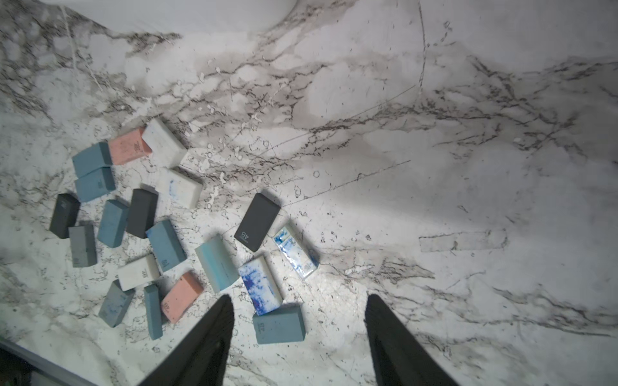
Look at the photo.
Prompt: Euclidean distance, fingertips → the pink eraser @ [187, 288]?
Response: about 16.9 cm

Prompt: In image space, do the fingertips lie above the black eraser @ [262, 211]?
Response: no

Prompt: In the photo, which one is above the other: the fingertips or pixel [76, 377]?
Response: the fingertips

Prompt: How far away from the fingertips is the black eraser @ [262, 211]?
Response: about 10.9 cm

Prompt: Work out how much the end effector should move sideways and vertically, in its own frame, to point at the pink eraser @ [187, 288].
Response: left 11.3 cm / down 9.2 cm

